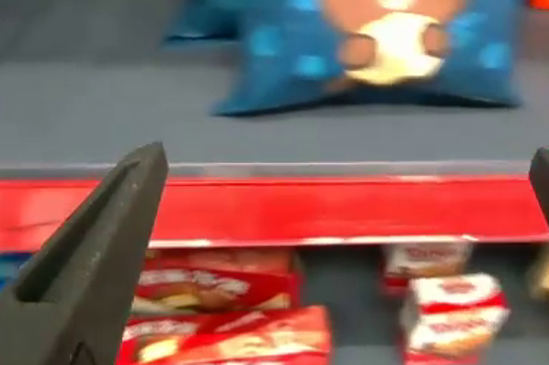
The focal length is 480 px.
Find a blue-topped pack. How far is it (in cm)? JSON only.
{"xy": [380, 16], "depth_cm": 24.9}
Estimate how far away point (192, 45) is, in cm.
34.4
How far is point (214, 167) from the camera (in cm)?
25.8
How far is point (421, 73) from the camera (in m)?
0.27
